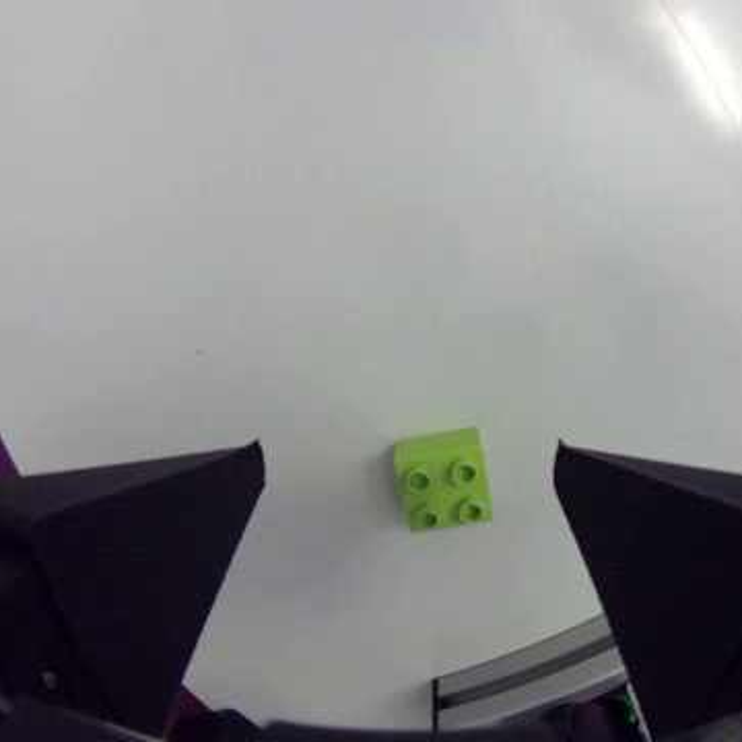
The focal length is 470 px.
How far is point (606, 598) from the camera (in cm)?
8.2
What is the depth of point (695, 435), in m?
0.170
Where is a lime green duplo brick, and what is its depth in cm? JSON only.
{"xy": [437, 460], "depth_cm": 15.5}
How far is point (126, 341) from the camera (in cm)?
17.6
